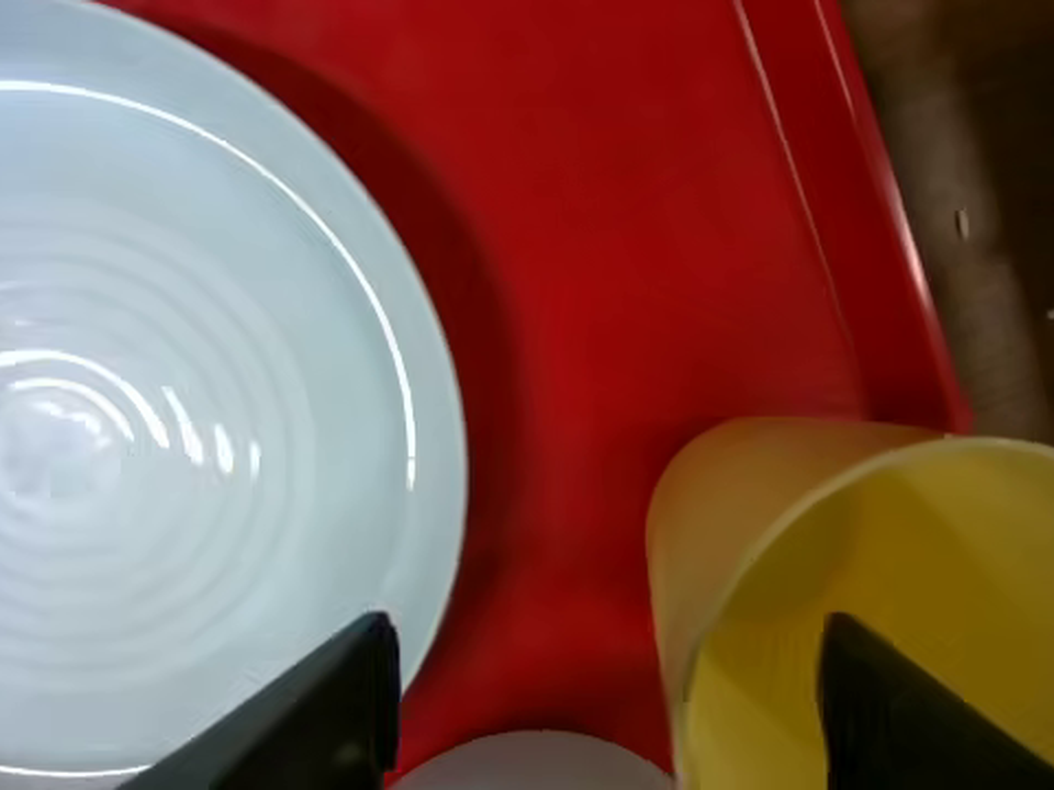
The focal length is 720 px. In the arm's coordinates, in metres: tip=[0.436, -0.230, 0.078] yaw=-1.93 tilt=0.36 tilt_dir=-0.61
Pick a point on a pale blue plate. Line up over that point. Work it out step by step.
Pale blue plate: pixel (108, 418)
Spot straight below the gripper: (578, 499)
Gap right in the image: about -0.106 m
Gap up in the image: about 0.021 m
Image right, in the arm's axes = (cos(yaw), sin(yaw)) = (cos(-1.93), sin(-1.93)) = (-0.352, -0.936)
Image up, in the arm's axes = (-sin(yaw), cos(yaw)) = (0.936, -0.352)
Move = gap right * image right + gap up * image up = -0.106 * (-0.352, -0.936) + 0.021 * (0.936, -0.352) = (0.057, 0.092) m
Goal = tip + move = (0.436, -0.230) + (0.057, 0.092) = (0.493, -0.138) m
Length of the move = sqrt(0.057^2 + 0.092^2) = 0.108 m
Lined up before moving (within 0.02 m)? 0.108 >= 0.02, so no
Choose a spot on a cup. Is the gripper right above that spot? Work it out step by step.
Cup: pixel (965, 593)
Spot straight below the gripper: (578, 499)
Gap right in the image: about 0.071 m
Gap up in the image: about -0.007 m
Image right, in the arm's axes = (cos(yaw), sin(yaw)) = (cos(-1.93), sin(-1.93)) = (-0.352, -0.936)
Image up, in the arm's axes = (-sin(yaw), cos(yaw)) = (0.936, -0.352)
Move = gap right * image right + gap up * image up = 0.071 * (-0.352, -0.936) + (-0.007) * (0.936, -0.352) = (-0.032, -0.064) m
Goal = tip + move = (0.436, -0.230) + (-0.032, -0.064) = (0.404, -0.294) m
Length of the move = sqrt((-0.032)^2 + (-0.064)^2) = 0.072 m
Lined up (within 0.02 m)? 0.072 >= 0.02, so no
